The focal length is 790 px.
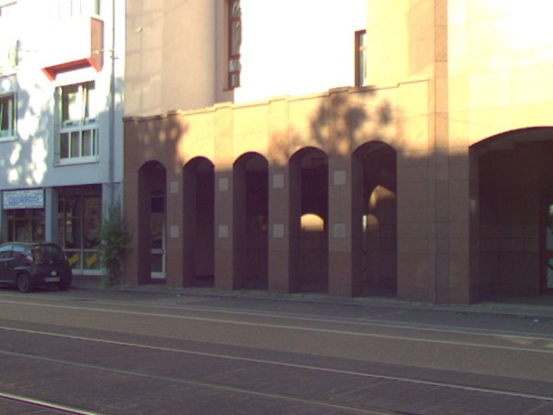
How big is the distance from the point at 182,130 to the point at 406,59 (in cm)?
643

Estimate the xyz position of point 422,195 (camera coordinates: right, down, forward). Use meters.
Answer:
(3.17, -0.25, 17.80)

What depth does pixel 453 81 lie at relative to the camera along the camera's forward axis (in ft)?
57.1

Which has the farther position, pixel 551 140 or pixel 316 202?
pixel 316 202

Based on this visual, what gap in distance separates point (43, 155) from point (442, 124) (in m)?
13.9

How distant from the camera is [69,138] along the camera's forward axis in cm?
2684

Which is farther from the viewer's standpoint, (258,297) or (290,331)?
(258,297)

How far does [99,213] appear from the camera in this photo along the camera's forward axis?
28.3 meters

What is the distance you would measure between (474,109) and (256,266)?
10538mm

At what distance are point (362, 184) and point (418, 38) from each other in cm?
352

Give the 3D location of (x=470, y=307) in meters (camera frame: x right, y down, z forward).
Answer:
(3.90, 1.97, 16.52)

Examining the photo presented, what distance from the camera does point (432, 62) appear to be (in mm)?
17573

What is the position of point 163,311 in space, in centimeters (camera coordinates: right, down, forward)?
(-211, 187, 1451)

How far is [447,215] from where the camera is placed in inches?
685

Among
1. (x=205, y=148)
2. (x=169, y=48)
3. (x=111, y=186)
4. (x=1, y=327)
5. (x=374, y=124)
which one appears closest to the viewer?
(x=1, y=327)

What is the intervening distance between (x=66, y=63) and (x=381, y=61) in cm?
1037

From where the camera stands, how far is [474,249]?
17.3 m

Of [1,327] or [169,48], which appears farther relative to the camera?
[169,48]

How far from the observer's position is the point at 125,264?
76.2 ft

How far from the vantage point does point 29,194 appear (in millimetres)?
26121

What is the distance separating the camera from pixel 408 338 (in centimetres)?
1089

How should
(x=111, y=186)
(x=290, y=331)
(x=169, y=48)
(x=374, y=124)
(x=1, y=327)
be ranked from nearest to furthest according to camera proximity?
(x=1, y=327) → (x=290, y=331) → (x=374, y=124) → (x=111, y=186) → (x=169, y=48)

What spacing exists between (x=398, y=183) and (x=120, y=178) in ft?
26.8
